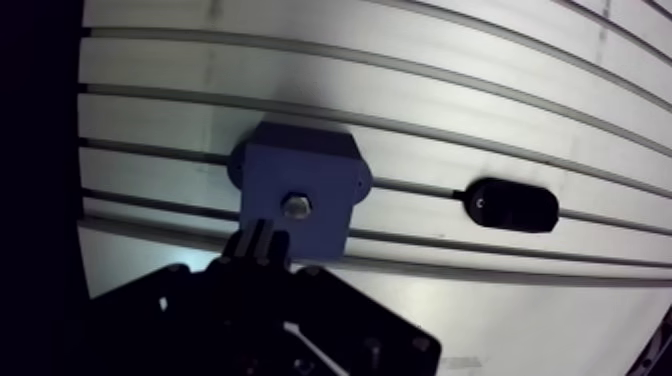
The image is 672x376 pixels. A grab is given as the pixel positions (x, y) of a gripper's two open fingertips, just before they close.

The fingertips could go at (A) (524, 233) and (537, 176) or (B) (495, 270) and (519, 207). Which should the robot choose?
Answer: A

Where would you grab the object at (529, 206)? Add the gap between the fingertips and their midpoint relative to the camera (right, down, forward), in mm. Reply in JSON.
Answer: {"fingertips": [[505, 234], [521, 175]], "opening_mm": 60, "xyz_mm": [168, 7, 328]}

